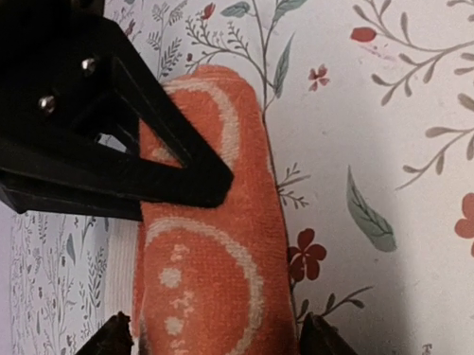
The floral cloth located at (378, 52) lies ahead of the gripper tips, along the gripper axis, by 5.0cm.
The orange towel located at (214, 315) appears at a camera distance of 8.3cm.
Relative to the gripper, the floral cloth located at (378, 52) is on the right.
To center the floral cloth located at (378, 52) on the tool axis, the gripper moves 6.0cm right and 8.1cm up.
